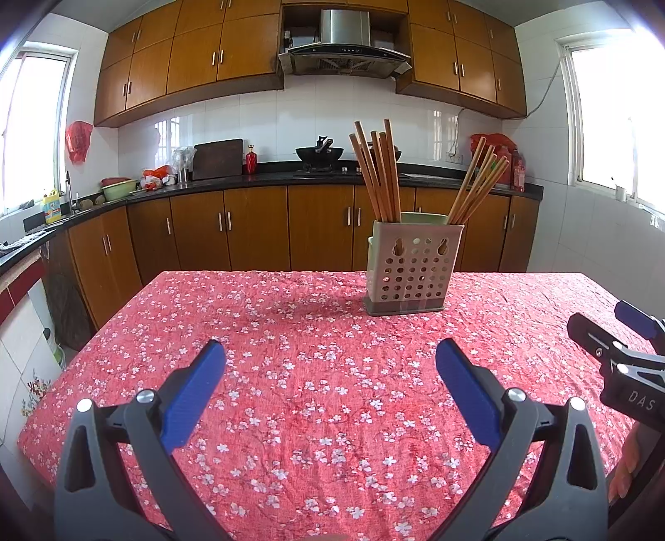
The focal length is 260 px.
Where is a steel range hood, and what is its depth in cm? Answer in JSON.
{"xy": [345, 51], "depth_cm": 115.3}
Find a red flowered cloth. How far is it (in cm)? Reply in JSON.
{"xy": [331, 425], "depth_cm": 20.6}
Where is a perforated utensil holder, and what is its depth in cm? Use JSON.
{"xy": [412, 256], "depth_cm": 34.1}
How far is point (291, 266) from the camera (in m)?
1.566
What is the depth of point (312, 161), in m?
1.522
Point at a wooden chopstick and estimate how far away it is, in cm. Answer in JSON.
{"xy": [465, 183], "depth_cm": 29.4}
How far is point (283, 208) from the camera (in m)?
1.415
